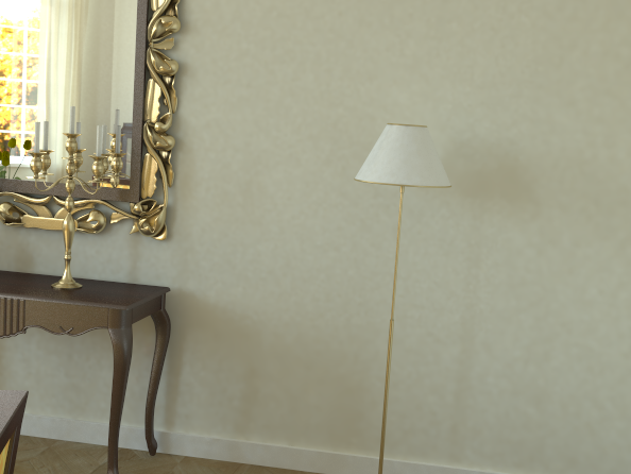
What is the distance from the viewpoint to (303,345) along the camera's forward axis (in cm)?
414

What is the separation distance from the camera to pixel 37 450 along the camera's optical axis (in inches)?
167

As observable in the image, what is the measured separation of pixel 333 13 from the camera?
3.96 metres

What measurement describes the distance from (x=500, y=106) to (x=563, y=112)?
0.83ft

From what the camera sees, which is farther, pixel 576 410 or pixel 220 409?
pixel 220 409

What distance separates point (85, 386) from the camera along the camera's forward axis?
14.3ft

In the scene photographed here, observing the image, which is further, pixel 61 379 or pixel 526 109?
pixel 61 379

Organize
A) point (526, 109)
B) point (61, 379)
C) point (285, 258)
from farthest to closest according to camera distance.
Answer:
point (61, 379), point (285, 258), point (526, 109)

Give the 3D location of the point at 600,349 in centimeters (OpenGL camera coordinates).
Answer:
(119, -47, -389)

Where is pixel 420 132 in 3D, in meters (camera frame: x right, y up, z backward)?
(0.40, 0.40, -3.56)

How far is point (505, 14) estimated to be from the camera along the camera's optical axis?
3822 mm

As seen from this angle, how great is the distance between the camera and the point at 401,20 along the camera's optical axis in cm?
391

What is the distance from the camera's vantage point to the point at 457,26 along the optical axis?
386cm

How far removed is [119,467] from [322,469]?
2.89ft

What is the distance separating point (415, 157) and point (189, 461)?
174cm

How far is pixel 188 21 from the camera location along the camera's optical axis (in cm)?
409

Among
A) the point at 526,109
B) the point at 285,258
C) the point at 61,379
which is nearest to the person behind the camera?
the point at 526,109

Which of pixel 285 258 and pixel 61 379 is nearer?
pixel 285 258

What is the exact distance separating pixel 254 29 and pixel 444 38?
0.81 metres

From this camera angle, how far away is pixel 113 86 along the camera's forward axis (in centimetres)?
413

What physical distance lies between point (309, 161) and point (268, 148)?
0.19 metres

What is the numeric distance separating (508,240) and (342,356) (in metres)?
0.88

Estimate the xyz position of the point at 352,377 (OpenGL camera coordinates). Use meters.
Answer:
(0.16, -0.62, -4.11)
